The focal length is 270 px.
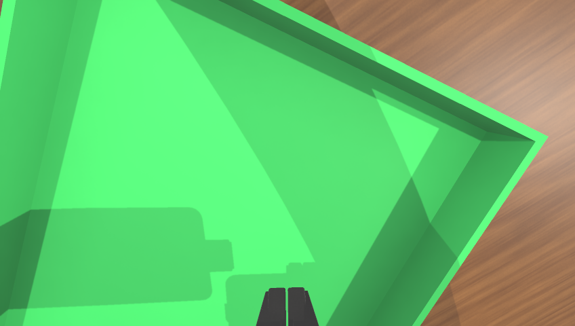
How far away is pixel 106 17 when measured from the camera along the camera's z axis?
120 millimetres

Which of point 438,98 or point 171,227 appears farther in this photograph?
point 171,227

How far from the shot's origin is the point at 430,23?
0.424 feet

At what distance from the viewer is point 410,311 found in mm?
142

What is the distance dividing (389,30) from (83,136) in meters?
0.157

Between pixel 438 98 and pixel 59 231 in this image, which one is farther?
pixel 59 231

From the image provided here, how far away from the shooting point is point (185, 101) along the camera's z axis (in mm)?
131

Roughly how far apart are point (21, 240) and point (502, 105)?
26.3 centimetres

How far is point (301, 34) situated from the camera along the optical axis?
114 mm

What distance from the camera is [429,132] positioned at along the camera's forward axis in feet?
0.459

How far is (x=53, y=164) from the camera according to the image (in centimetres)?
13.6

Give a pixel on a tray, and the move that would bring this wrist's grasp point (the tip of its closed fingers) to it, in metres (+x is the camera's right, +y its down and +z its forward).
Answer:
(231,167), offset (-0.029, -0.060, 0.021)

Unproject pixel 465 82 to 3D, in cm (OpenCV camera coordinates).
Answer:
(9.0, -4.1, 13.7)

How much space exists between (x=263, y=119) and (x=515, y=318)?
0.686 feet

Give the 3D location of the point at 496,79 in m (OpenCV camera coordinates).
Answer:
(0.106, -0.042, 0.137)

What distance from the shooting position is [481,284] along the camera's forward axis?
170 mm

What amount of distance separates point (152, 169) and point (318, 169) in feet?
0.280
